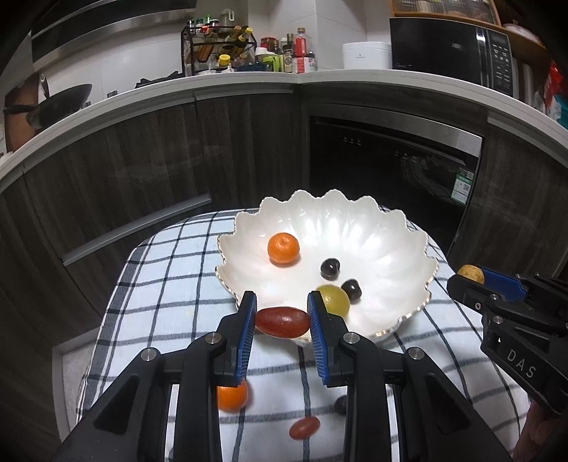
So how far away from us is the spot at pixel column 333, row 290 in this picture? ~22.1 centimeters
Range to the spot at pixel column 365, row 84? ~46.8 centimeters
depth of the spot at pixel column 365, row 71 ~42.1 centimeters
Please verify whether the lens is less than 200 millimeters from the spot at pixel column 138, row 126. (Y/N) N
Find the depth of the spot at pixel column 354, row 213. ~36.2 centimeters
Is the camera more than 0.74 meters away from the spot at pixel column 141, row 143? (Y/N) N
